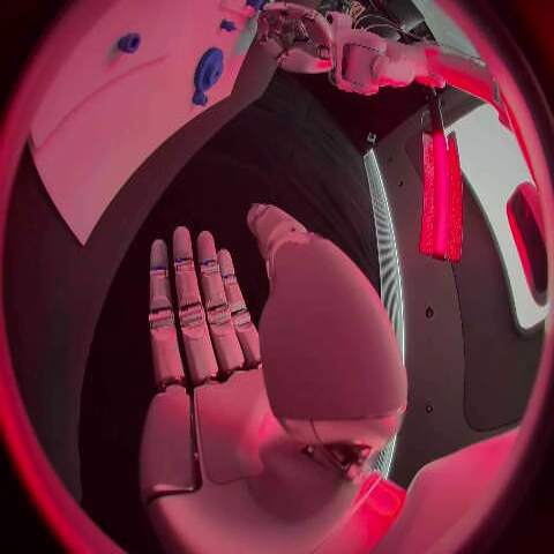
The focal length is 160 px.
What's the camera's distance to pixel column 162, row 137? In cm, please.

16.2

